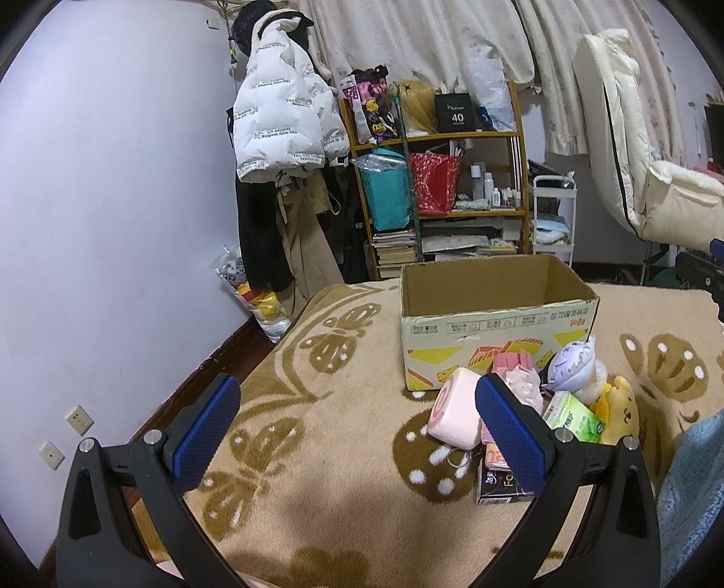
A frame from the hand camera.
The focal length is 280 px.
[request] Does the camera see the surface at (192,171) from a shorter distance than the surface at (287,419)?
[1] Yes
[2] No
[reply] 2
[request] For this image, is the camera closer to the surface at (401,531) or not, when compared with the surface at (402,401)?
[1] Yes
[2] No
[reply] 1
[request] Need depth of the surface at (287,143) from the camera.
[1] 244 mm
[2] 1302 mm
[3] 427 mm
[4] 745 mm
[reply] 4
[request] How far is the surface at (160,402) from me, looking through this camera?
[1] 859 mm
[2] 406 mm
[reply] 1
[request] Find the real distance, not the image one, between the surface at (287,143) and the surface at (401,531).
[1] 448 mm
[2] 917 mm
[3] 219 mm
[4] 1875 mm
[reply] 2
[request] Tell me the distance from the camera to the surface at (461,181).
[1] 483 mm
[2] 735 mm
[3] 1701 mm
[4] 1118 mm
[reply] 4
